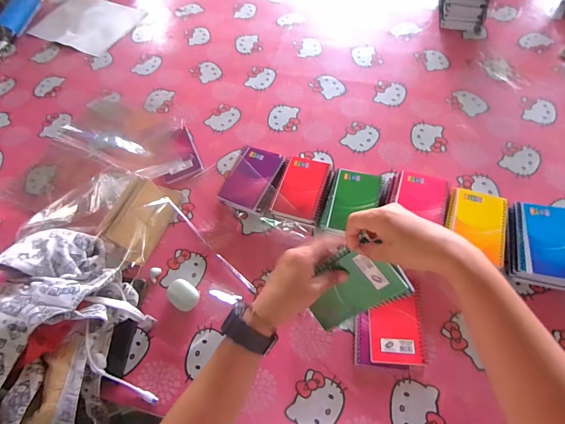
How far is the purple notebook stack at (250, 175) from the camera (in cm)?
63.8
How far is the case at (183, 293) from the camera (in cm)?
54.7
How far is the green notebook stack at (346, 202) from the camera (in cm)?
60.4
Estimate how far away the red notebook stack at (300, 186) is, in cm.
62.2
